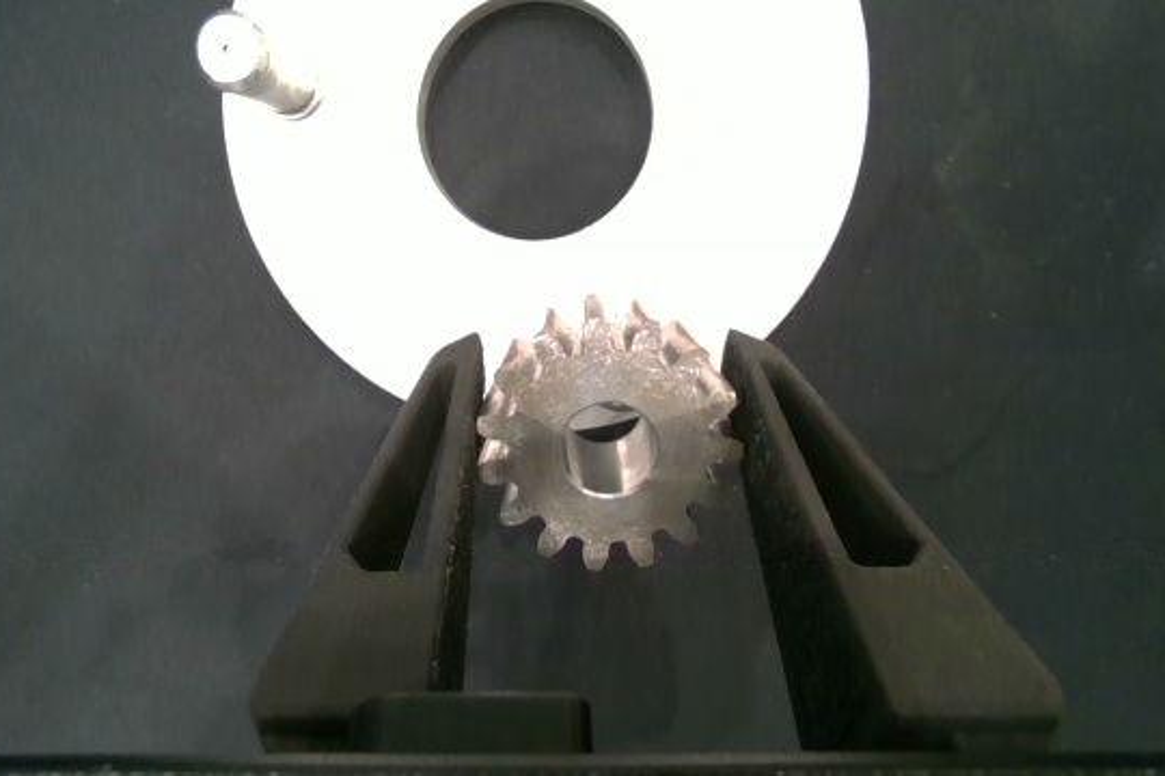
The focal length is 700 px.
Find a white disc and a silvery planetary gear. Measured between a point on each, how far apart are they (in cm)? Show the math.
White disc: pixel (743, 175), depth ≈ 14.5 cm
Silvery planetary gear: pixel (607, 458), depth ≈ 11.3 cm
Gap in the image plane ≈ 6.4 cm
Depth gap = 14.5 - 11.3 = 3.2 cm
Distance = √(gap in the image plane² + depth gap²) = √(6.4² + 3.2²) = 7.2 cm
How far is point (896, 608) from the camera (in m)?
0.071
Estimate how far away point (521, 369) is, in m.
0.104
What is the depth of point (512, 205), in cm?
15.6
